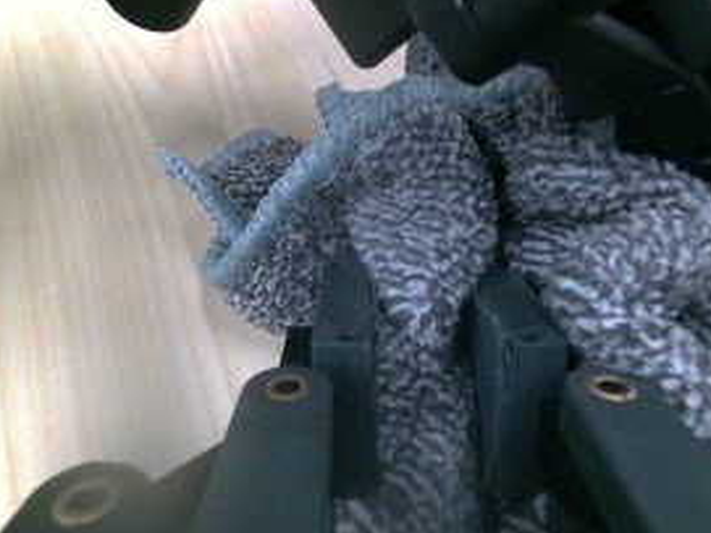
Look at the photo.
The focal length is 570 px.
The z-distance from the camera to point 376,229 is 8.9 cm.
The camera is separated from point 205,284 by 14.0 cm.
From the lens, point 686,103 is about 7.0 cm away.
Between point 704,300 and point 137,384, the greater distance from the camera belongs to point 137,384.
